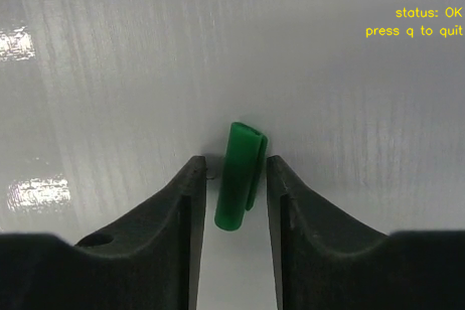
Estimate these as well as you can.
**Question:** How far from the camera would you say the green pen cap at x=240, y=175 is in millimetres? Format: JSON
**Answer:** {"result_mm": 145}

